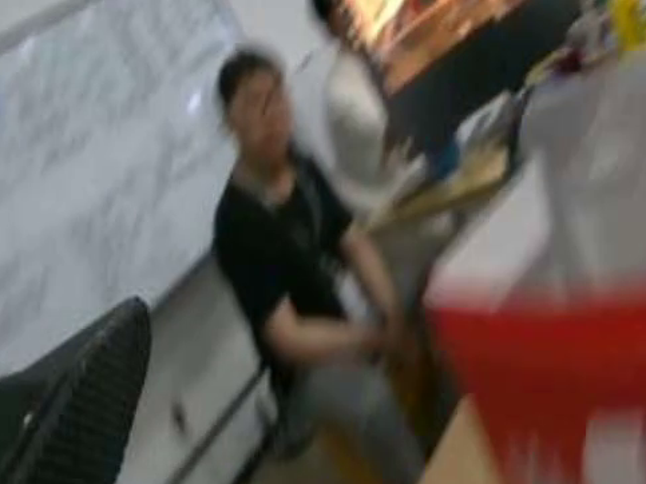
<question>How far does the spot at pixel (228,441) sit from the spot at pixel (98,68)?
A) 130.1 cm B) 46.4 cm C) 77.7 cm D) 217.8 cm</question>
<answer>A) 130.1 cm</answer>
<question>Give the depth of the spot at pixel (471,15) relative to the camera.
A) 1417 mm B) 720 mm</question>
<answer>A) 1417 mm</answer>
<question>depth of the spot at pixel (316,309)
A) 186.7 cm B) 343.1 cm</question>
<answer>A) 186.7 cm</answer>
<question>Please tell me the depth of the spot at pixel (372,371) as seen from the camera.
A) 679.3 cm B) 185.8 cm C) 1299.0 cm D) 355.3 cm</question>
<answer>B) 185.8 cm</answer>
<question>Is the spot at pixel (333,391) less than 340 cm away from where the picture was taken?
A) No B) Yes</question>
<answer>B) Yes</answer>
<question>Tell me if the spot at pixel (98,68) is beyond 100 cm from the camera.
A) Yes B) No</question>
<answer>A) Yes</answer>
